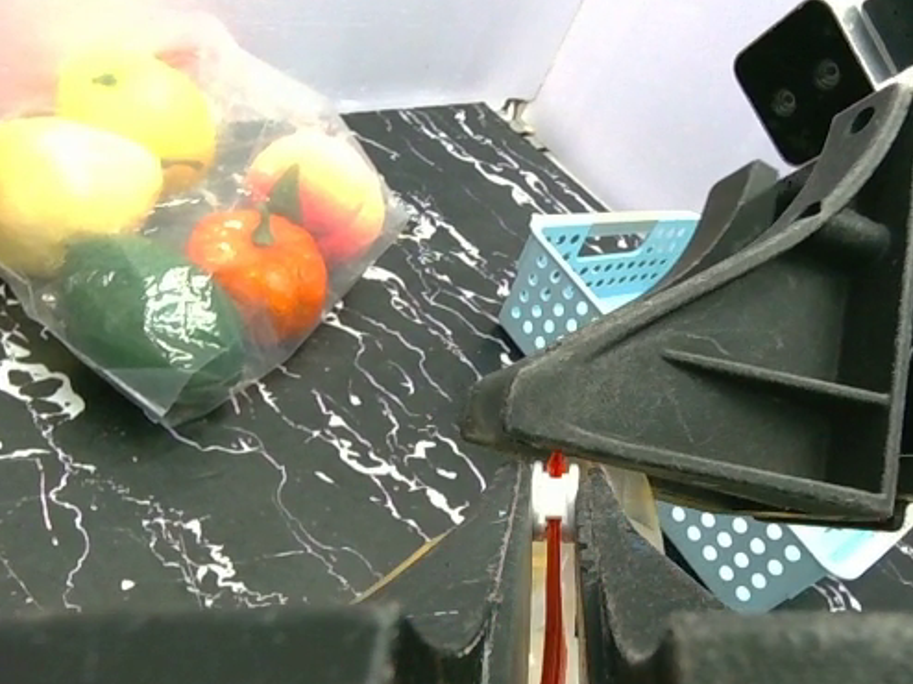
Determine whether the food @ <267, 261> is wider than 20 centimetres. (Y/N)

N

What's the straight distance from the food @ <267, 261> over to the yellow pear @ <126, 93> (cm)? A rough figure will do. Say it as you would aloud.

Twelve centimetres

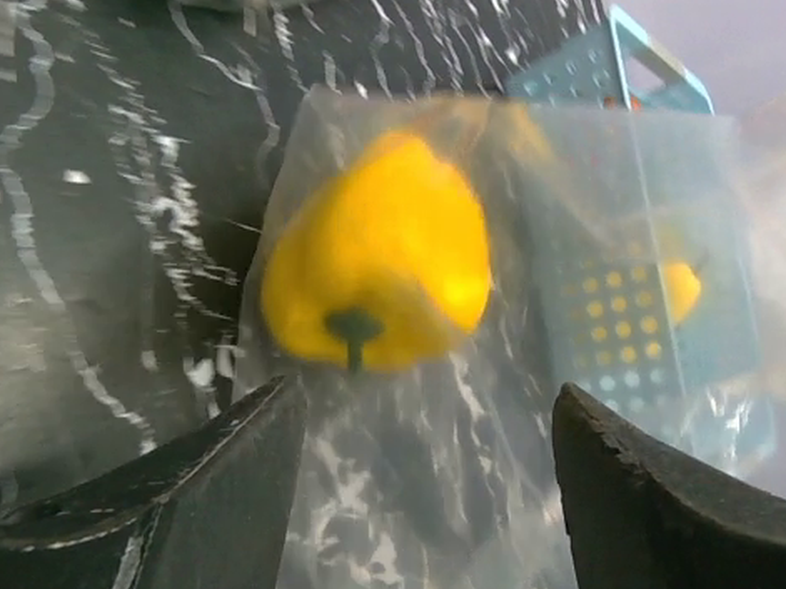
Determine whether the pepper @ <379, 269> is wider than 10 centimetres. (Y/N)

N

